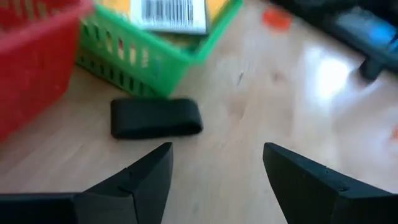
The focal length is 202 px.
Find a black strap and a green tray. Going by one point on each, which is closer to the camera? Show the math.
Black strap: pixel (157, 117), depth ≈ 11.7 cm
Green tray: pixel (155, 56), depth ≈ 9.6 cm
Compare the depths: 9.6 < 11.7
Answer: green tray
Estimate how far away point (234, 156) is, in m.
0.138
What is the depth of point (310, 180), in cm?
6.9
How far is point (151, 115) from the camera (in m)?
0.116
